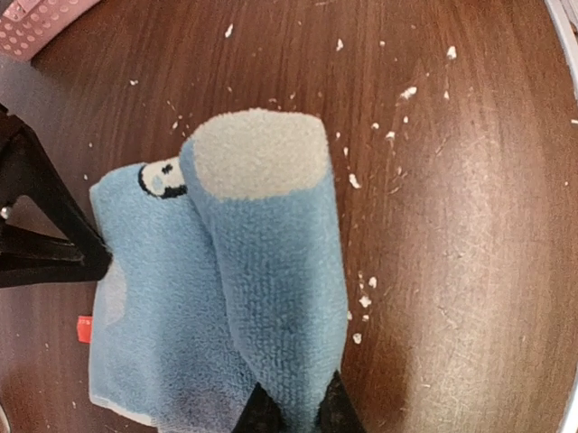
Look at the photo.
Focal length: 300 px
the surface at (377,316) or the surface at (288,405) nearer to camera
The surface at (288,405).
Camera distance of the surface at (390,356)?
108 mm.
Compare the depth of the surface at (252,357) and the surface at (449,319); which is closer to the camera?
The surface at (252,357).
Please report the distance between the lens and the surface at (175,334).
120 mm.
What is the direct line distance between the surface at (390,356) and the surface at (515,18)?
177 mm.
